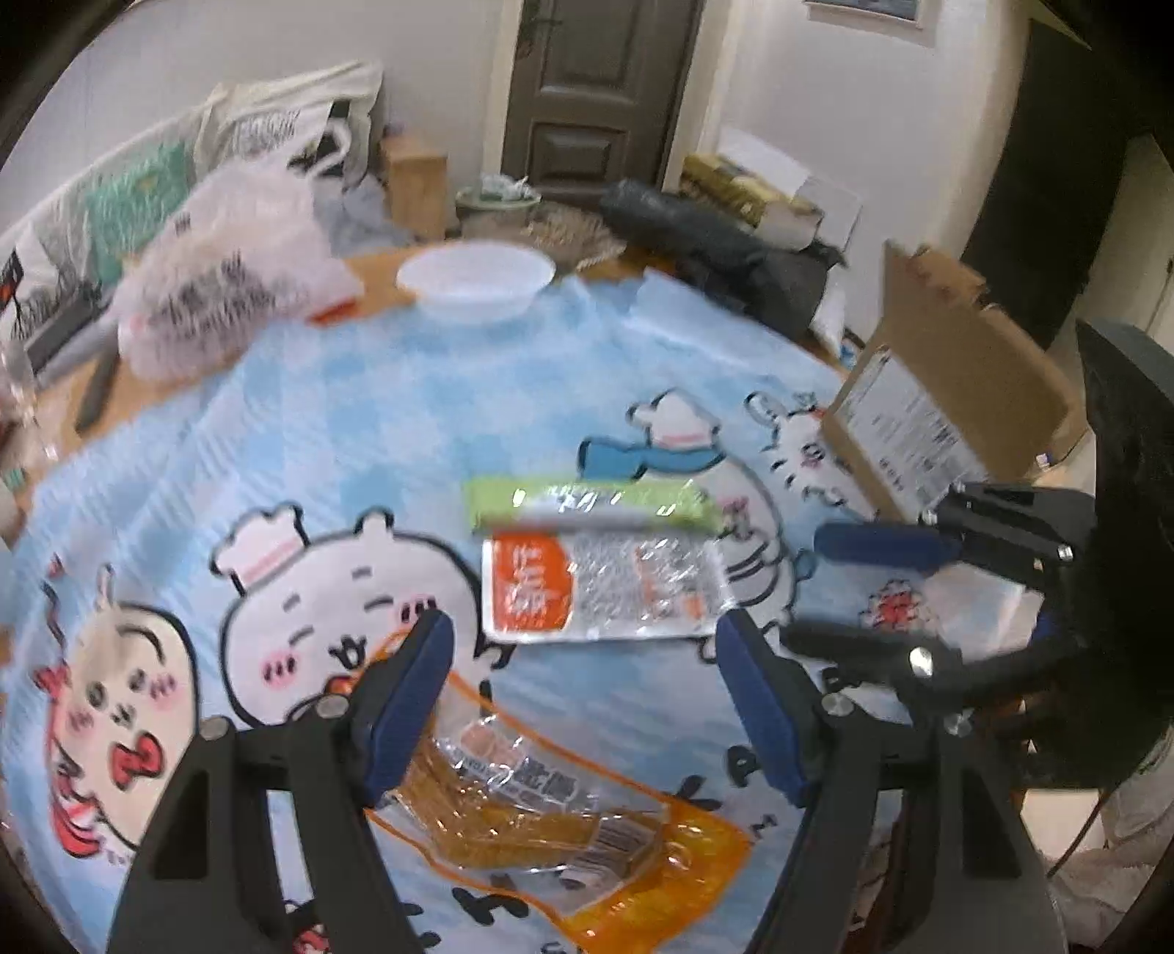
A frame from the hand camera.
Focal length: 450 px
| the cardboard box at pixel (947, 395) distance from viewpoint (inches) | 8.2 |
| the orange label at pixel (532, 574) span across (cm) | 3.9 |
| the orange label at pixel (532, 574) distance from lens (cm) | 21.5 |
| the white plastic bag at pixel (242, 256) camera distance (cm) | 22.1 |
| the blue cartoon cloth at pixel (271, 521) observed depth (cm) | 21.2 |
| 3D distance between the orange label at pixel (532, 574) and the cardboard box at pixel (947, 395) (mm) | 271 |
